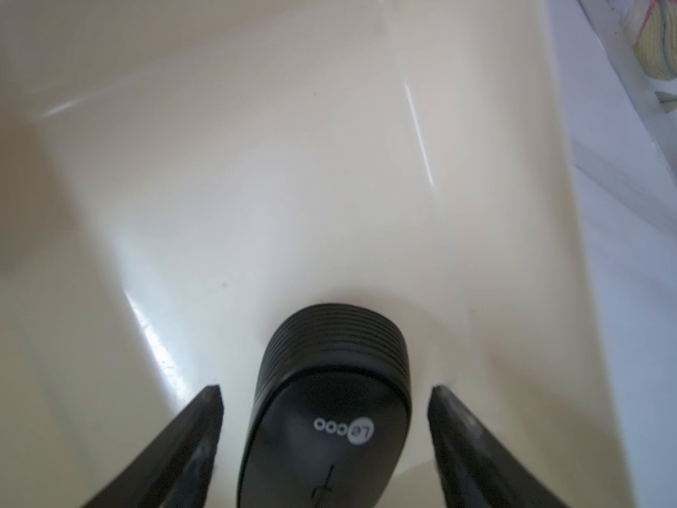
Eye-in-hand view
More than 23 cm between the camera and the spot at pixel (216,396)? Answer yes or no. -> No
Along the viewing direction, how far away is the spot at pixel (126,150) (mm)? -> 105 mm, roughly.
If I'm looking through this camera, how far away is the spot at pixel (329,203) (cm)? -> Looks like 12 cm.
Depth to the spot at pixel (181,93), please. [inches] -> I'd estimate 4 in.
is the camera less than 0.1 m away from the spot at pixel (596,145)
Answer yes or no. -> No
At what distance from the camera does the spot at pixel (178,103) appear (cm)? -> Somewhere near 11 cm.
